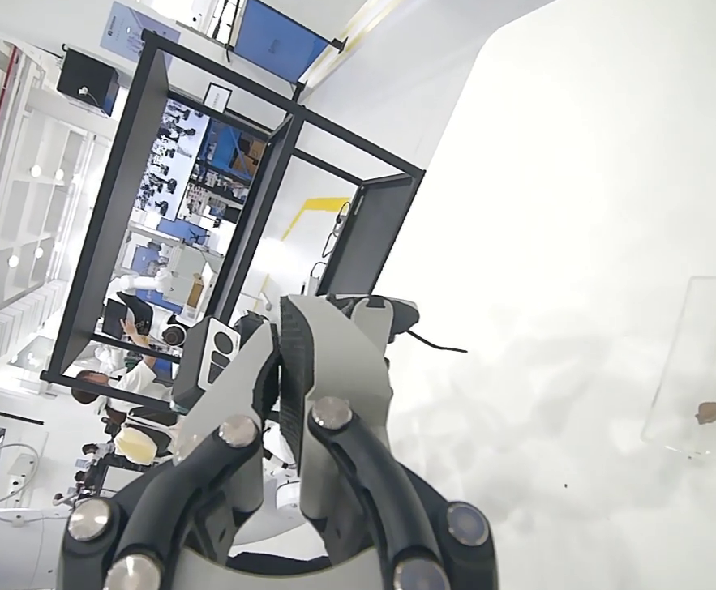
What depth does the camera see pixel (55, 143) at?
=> about 447.0cm
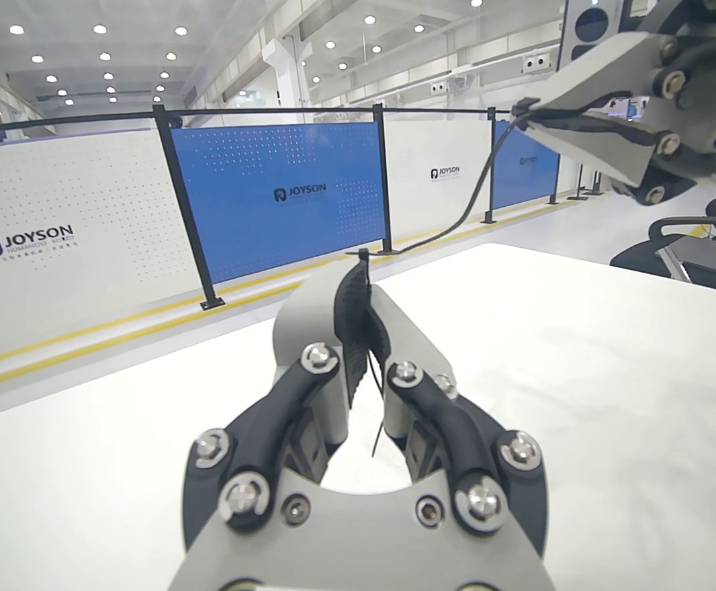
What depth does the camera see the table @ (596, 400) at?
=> about 30.0cm
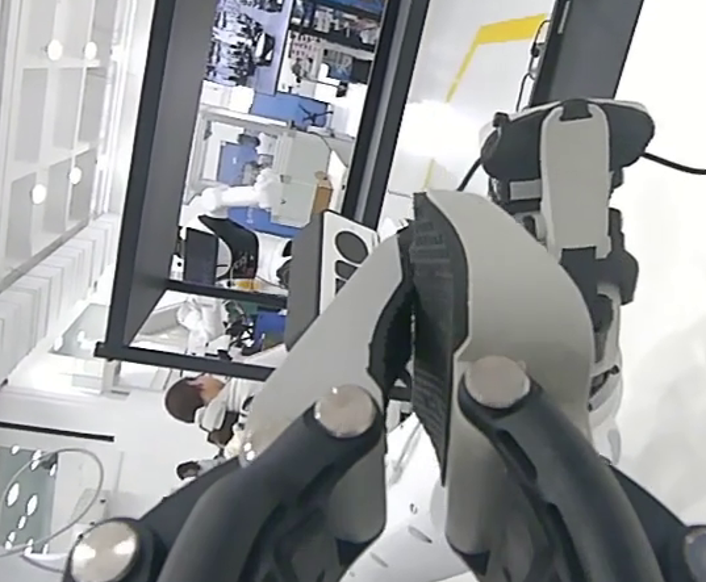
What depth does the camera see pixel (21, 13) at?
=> about 464.8cm
